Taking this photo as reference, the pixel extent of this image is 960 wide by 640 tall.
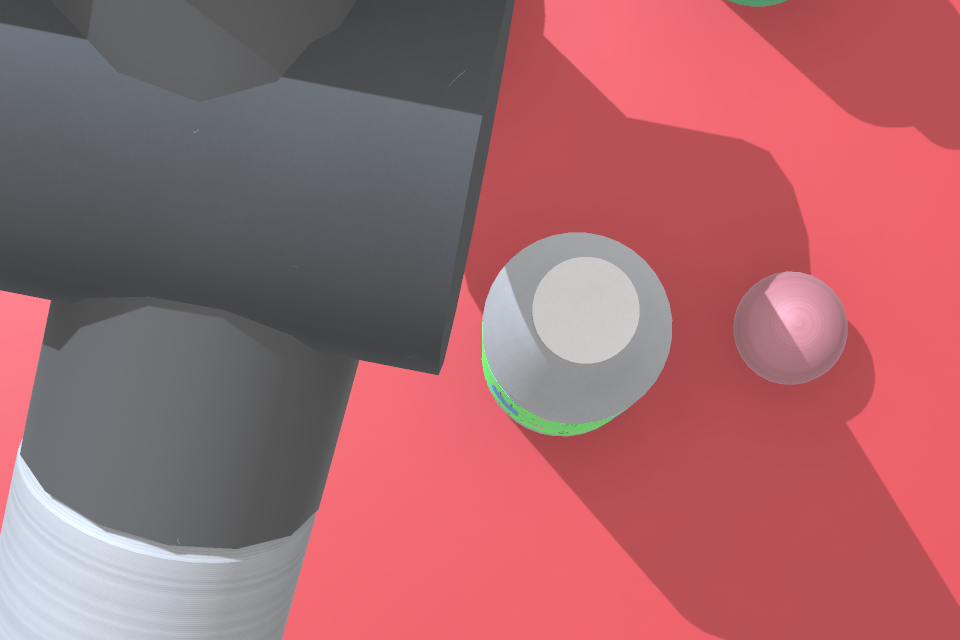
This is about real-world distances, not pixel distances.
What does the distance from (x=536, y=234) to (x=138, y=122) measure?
1.505 feet

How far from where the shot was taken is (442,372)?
31.48 inches

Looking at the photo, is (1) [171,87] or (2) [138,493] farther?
(2) [138,493]

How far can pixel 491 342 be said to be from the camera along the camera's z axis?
66.8 cm

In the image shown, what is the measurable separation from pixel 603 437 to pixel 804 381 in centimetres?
7.5

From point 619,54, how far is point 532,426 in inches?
5.69

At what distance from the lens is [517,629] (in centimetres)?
79.2

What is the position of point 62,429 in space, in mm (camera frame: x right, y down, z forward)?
(-73, 19, 389)

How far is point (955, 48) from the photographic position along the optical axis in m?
0.810

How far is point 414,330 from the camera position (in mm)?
366

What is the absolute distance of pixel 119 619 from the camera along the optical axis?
1.300 feet

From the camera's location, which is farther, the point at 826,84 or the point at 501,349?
the point at 826,84

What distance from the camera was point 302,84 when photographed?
351 millimetres

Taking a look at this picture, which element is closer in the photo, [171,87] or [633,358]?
[171,87]

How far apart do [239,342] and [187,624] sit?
0.188ft

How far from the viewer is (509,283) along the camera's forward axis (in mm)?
664

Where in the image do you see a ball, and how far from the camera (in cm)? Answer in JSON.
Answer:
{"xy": [790, 328], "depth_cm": 76.1}

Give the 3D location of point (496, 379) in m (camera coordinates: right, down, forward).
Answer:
(0.005, 0.018, 0.685)
